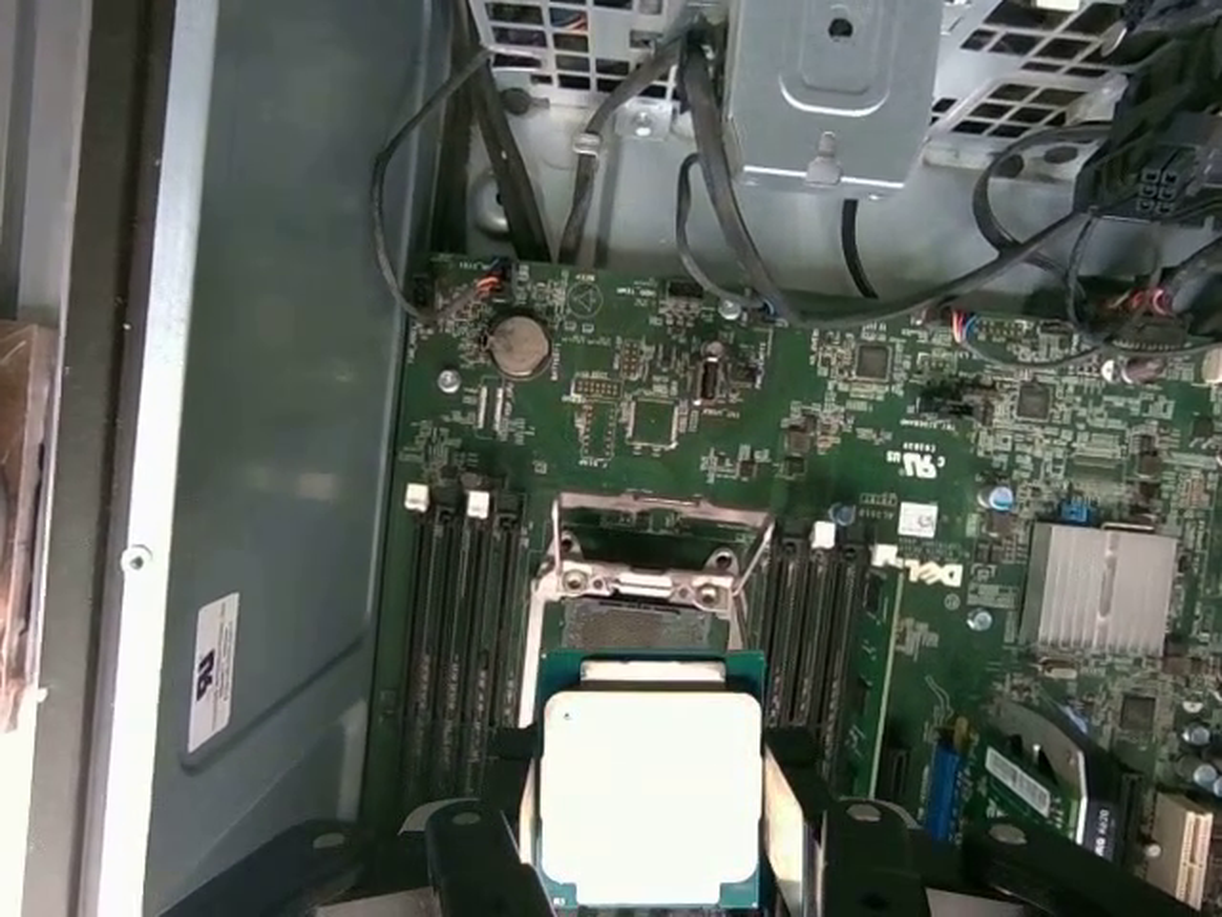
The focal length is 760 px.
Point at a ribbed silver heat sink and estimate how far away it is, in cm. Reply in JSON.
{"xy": [1098, 585], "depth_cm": 25.9}
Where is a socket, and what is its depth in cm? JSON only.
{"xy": [650, 574], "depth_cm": 26.5}
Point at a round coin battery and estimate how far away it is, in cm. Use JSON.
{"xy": [522, 344], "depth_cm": 26.2}
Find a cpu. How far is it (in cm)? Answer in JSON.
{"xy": [650, 793], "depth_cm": 14.2}
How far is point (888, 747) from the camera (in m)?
0.268
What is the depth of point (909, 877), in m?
0.089
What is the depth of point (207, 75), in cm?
11.7
